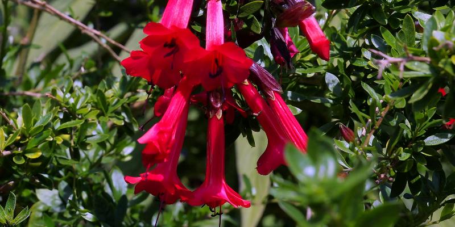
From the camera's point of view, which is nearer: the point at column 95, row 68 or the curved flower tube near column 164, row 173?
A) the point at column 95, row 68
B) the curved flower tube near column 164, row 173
B
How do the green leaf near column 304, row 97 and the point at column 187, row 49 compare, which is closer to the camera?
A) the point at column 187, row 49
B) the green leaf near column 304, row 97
A
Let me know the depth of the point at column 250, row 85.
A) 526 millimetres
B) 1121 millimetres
A
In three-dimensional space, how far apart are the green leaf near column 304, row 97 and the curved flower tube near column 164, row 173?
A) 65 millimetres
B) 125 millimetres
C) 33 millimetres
B
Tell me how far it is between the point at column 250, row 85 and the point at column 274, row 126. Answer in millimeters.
34 millimetres.
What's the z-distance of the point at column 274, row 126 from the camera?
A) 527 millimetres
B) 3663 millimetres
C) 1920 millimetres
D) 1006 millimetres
A
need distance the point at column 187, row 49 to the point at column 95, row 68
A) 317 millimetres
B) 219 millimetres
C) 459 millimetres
A
